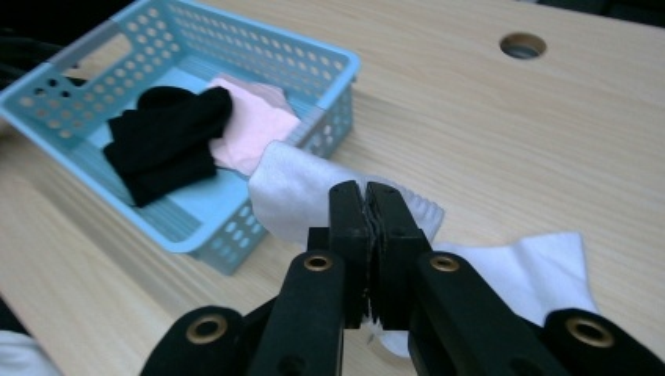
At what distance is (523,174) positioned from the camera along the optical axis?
30.0cm

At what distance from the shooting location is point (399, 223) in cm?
8.3

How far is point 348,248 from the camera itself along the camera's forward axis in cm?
7.9

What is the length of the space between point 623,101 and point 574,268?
200mm

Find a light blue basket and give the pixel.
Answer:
(226, 235)

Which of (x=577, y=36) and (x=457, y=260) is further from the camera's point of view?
(x=577, y=36)

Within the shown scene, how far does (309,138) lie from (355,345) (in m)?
0.155

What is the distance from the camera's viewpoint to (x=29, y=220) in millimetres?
346

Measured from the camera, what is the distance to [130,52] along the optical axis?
39.7cm

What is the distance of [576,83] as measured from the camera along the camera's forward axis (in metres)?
0.346

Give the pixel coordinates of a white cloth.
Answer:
[294,188]

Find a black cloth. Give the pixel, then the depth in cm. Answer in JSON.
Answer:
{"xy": [165, 133], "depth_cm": 34.8}

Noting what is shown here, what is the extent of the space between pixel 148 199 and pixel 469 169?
0.306m

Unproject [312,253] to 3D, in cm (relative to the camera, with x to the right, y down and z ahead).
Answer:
(-0.4, 1.4, 7.5)

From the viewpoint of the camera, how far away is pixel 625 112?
32.1cm

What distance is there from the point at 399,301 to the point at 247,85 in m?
0.360

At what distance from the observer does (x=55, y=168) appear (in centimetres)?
38.1

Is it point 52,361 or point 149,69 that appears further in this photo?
point 149,69

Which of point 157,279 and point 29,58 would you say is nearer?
point 157,279

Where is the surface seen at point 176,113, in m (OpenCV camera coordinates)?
(-0.165, -0.079, 0.361)

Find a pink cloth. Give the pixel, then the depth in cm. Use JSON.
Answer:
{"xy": [250, 121], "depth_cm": 36.5}
